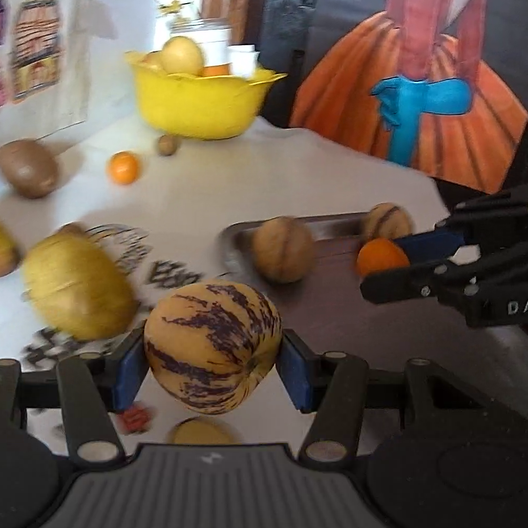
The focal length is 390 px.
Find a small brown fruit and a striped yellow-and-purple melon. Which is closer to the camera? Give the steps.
Small brown fruit: pixel (282, 243), depth ≈ 27.2 cm
Striped yellow-and-purple melon: pixel (212, 338), depth ≈ 12.1 cm
Compare the depths: 12.1 < 27.2
Answer: striped yellow-and-purple melon
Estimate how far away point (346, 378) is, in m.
0.088
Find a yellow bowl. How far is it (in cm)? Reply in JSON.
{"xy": [189, 106], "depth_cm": 46.0}
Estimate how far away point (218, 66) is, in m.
0.469
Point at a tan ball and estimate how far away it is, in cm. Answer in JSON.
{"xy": [387, 220], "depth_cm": 31.8}
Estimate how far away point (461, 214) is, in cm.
22.1
